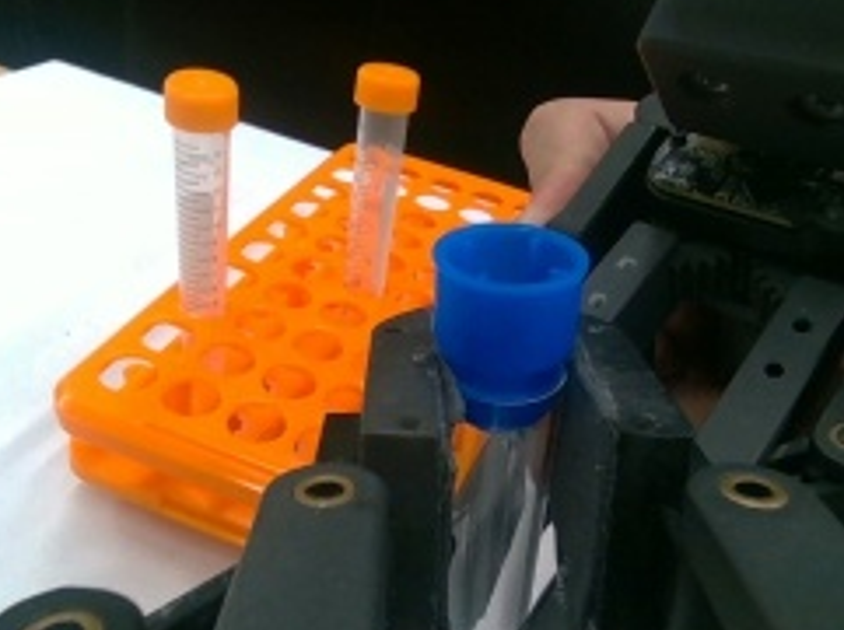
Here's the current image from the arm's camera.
in the frame, does the orange rack at (194,404) sit left or right of the blue cap at (488,306)?
[a] left
[b] right

[a] left

would the blue-capped tube travel farther from the camera or closer to it on its way to the orange cap at (197,92)?
[a] closer
[b] farther

[b] farther

Toward which side of the image, left or right, must the orange cap at (197,92) move to be horizontally centred?
[a] left
[b] right

[b] right

left or right: which way does the orange rack at (194,404) go to reach the blue-capped tube?
[a] left
[b] right

[b] right

Suppose the fingers open to 49 millimetres. Is the orange cap at (197,92) narrow enough to slip between them?
[a] Yes
[b] No

[a] Yes

Does the blue cap at (488,306) measure over 30 millimetres across?
[a] Yes
[b] No

[b] No

With the camera as the reference point, is the orange rack at (194,404) closer or farther than the blue-capped tube?
[a] closer
[b] farther

[b] farther

What vertical direction in the picture is the orange rack at (194,404) from the blue-capped tube, up or down?
[a] up
[b] down

[b] down

